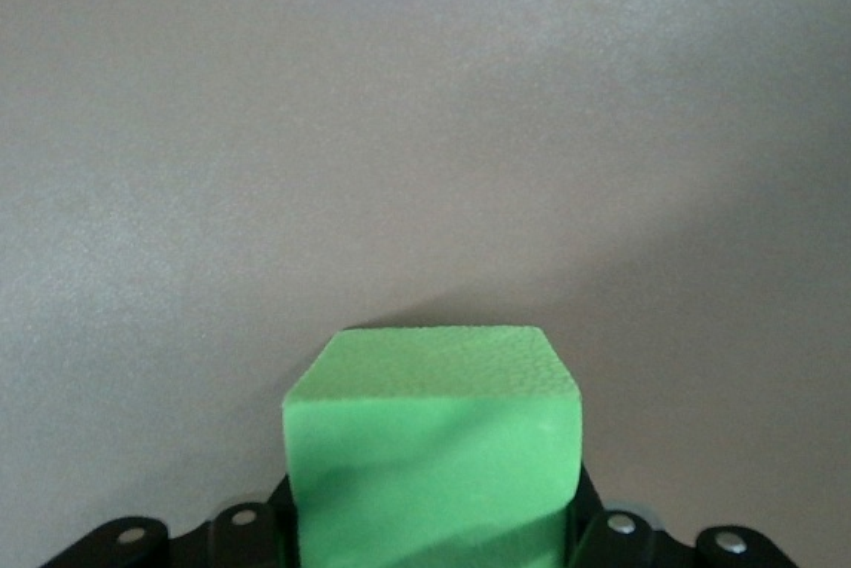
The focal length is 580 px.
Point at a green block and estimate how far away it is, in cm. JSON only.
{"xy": [434, 437], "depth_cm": 11.6}
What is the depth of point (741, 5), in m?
0.164
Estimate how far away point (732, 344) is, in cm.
18.0
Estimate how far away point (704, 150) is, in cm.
17.0
